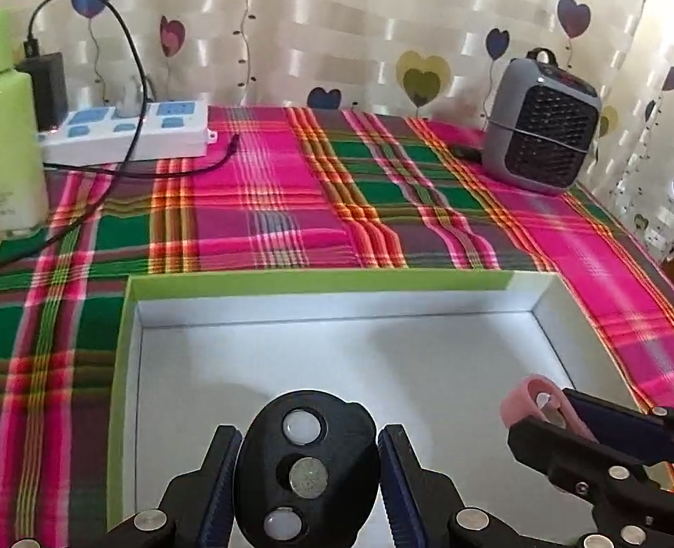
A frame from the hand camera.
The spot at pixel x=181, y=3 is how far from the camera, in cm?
37.2 cm
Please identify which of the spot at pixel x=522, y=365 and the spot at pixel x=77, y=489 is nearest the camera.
The spot at pixel x=77, y=489
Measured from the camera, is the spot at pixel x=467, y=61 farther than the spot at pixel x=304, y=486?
Yes
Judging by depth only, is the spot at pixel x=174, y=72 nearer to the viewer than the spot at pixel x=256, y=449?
No
